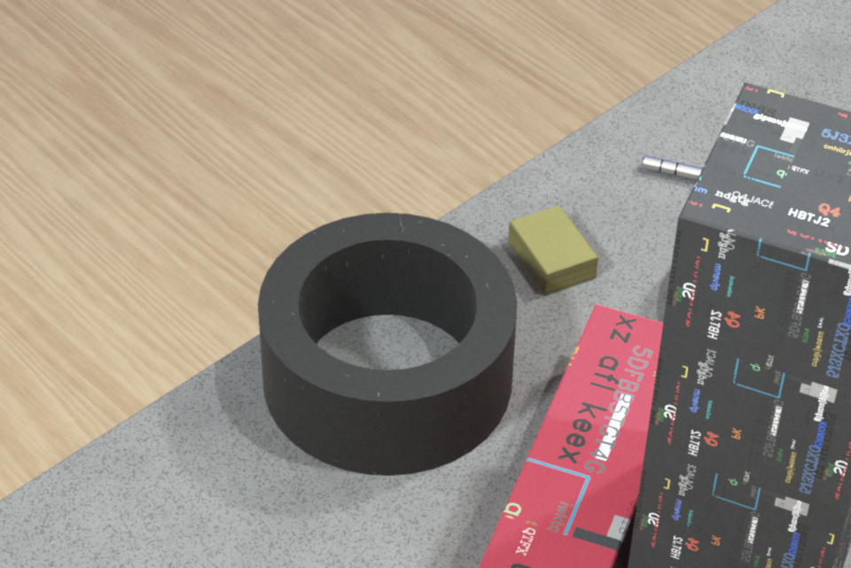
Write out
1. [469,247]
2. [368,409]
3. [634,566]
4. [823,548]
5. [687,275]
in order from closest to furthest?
[687,275], [823,548], [634,566], [368,409], [469,247]

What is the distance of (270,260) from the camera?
7.249 feet

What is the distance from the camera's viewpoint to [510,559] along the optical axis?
78.5cm

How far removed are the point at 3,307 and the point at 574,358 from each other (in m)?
1.394

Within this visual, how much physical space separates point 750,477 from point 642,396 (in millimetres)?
130

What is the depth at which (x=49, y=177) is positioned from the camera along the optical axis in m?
2.296

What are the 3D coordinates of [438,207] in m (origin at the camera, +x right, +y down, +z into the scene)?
(0.014, -0.085, 2.271)

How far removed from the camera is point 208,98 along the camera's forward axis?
2.394 m

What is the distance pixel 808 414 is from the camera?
0.684 m

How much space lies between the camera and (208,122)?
7.753 ft

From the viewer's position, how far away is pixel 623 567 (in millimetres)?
822

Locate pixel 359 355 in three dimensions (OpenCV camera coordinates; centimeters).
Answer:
(-2.9, 3.2, 90.9)

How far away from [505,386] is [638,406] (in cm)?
6.3

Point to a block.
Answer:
(552, 249)

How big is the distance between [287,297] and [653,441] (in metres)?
0.205

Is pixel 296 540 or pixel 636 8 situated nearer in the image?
pixel 296 540

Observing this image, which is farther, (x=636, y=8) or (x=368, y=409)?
(x=636, y=8)

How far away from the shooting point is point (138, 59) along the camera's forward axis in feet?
8.005
